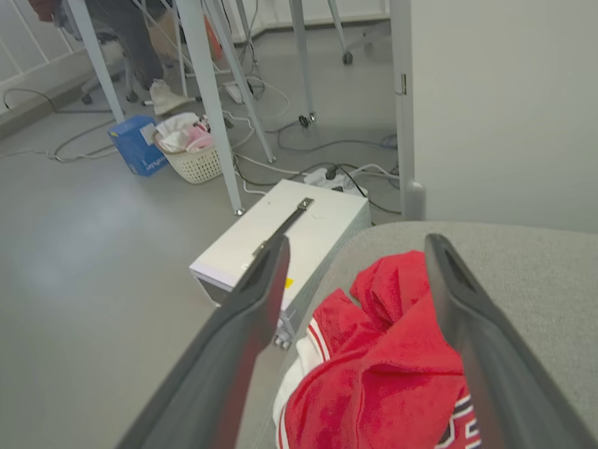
### Which is closer to where the photo was taken from, pixel x=463, y=204 or pixel x=285, y=124?
pixel x=463, y=204

### What depth would a depth sensor at the camera report for pixel x=512, y=199, in inches?
22.5 inches

### How much distance lies between pixel x=416, y=5 and pixel x=425, y=331, point to point, in inches?
17.5 inches

### Using depth, how far is pixel x=512, y=199 from pixel x=463, y=204, in inches?
3.5 inches

### Which has the lower depth value, pixel x=156, y=4 or pixel x=416, y=5?
pixel x=416, y=5

### depth of pixel x=36, y=161
I need it in inches.
73.3 inches

### What's the range from the camera to pixel x=425, y=331, in inches?
8.5 inches

